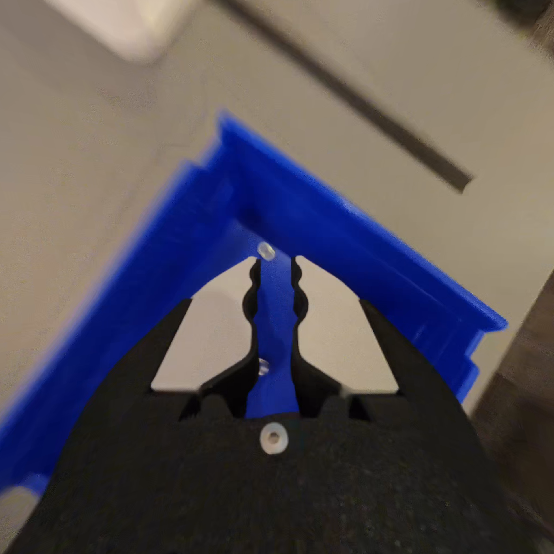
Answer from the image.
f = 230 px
> In this image, is the bin at [359, 239] over 40 centimetres away from the camera?
No.
> From this vantage point, how far off is the surface at [175, 397]? Answer in a sentence.
The surface at [175, 397] is at a depth of 6.0 centimetres.
> how far the bin at [359, 239] from the surface at [512, 167]
Answer in a sentence.
The distance of the bin at [359, 239] from the surface at [512, 167] is about 24.6 centimetres.
> Please compute the straight-line distance between the surface at [111, 311] and the surface at [59, 296]. Answer in a sentence.
The vector from the surface at [111, 311] to the surface at [59, 296] has a length of 13.7 centimetres.
> Which is nearer in depth, the surface at [512, 167] or the surface at [101, 323]? Answer in a sentence.
Between the surface at [101, 323] and the surface at [512, 167], the nearer to the camera turns out to be the surface at [101, 323].
> Range to the surface at [111, 311]? Answer in a sentence.
Relative to the camera, the surface at [111, 311] sits at a depth of 14.3 centimetres.
> The surface at [56, 548] — depth? Answer in a sentence.
The z-distance from the camera to the surface at [56, 548] is 3.6 centimetres.
